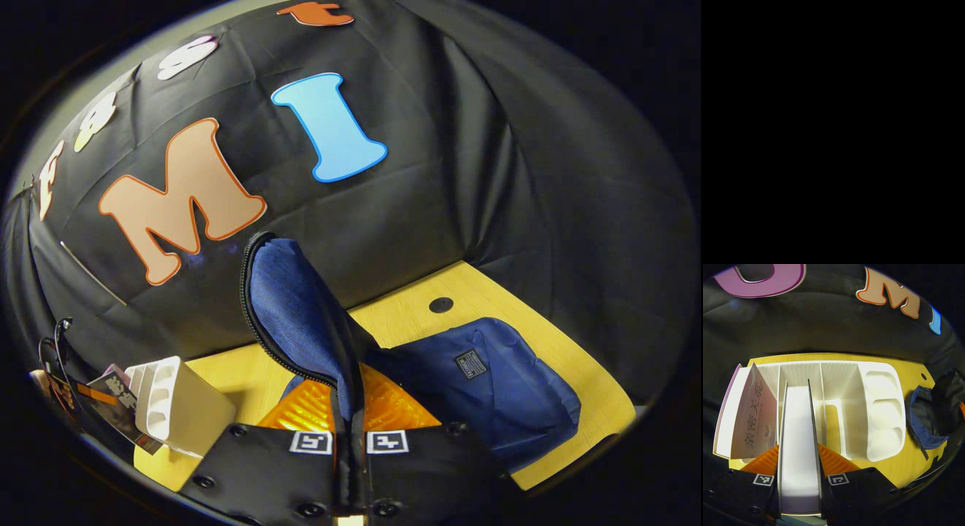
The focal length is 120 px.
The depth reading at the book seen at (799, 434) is 12.2 cm.
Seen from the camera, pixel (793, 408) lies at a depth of 15.2 cm.
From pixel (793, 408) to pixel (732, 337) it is 35.0 cm.
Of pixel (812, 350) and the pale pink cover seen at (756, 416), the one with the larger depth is pixel (812, 350).
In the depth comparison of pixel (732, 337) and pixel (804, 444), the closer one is pixel (804, 444).
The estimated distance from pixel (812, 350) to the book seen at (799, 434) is 36.3 cm.
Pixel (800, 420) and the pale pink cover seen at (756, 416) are 7.2 cm apart.
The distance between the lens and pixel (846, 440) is 29.3 cm.
